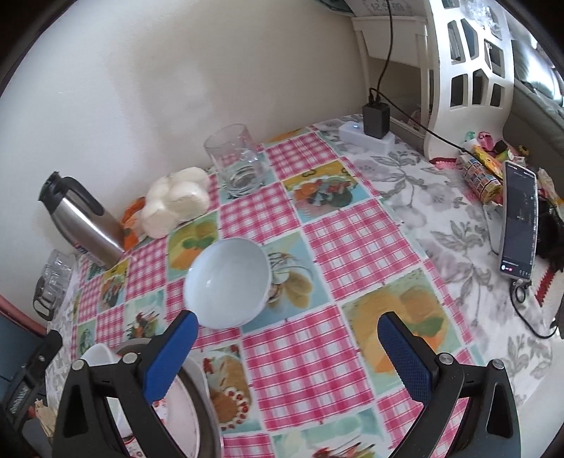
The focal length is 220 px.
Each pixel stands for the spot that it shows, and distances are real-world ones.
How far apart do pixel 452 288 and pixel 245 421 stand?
292 mm

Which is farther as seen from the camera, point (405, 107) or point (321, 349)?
point (405, 107)

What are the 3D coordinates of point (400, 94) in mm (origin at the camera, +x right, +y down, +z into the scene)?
(339, -455, 452)

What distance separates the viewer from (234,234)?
335 mm

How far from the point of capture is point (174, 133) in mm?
425

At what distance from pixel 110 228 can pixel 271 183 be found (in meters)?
0.392

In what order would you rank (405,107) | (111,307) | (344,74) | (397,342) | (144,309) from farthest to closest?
(405,107)
(344,74)
(111,307)
(144,309)
(397,342)

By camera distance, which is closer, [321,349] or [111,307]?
[321,349]

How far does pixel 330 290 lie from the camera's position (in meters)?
0.251

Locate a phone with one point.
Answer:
[520, 218]

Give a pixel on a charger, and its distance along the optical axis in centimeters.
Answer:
(375, 116), 30.7 centimeters

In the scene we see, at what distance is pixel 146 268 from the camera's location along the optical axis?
356 millimetres

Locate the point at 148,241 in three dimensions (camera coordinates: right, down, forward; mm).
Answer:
(-295, -16, 400)

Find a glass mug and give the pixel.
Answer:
(239, 158)

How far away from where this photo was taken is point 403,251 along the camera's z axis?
249 mm

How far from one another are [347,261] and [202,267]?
0.184 m

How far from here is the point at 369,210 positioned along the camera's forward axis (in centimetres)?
29.7

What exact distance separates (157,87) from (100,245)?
381 mm

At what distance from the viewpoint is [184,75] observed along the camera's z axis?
12.80 inches

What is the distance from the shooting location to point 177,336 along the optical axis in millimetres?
85
